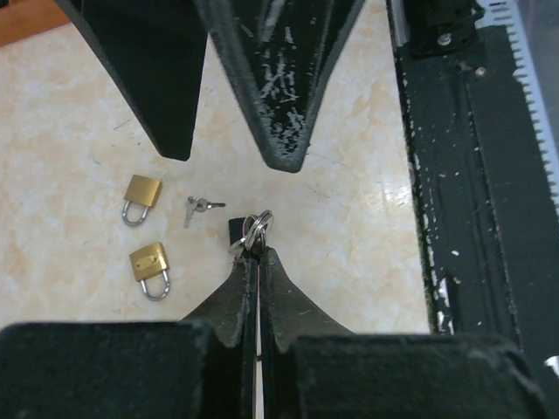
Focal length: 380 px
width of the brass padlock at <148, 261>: 36 mm
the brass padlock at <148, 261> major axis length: 58 mm
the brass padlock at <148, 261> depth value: 396 mm
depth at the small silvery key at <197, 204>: 416 mm
